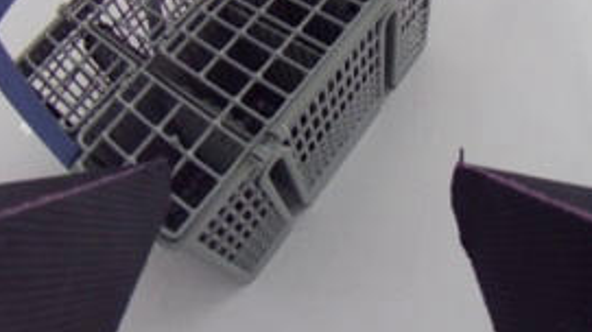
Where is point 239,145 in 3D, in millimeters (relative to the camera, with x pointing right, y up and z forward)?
(-23, 8, 203)

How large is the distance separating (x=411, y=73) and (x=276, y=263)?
15.9cm

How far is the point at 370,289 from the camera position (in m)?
0.29

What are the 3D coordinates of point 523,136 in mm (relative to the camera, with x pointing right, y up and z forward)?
(150, 14, 305)

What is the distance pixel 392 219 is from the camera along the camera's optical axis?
11.86 inches

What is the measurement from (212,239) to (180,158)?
0.132ft

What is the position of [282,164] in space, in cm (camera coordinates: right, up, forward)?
(-0.6, 0.0, 24.2)

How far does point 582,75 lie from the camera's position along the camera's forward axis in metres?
0.31

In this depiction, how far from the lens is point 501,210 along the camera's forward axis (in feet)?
0.27

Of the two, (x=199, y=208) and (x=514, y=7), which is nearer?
(x=199, y=208)

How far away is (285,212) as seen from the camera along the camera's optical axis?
28.0 centimetres

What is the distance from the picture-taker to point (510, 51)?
1.082 feet

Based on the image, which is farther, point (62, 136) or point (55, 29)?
point (55, 29)

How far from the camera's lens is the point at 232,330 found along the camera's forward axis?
29.0 cm

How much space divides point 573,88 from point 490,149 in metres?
0.08

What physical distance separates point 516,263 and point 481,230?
0.01 metres

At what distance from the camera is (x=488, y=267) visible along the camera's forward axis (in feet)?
0.29

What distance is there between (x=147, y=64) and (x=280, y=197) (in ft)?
0.35

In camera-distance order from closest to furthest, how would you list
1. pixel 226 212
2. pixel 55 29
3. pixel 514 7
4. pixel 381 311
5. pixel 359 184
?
pixel 226 212
pixel 55 29
pixel 381 311
pixel 359 184
pixel 514 7

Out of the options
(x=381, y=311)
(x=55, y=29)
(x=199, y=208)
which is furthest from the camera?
(x=381, y=311)

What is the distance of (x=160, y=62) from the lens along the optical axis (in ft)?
0.74

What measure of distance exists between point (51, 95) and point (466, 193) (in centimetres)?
20.7

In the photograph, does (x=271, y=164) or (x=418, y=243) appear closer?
(x=271, y=164)
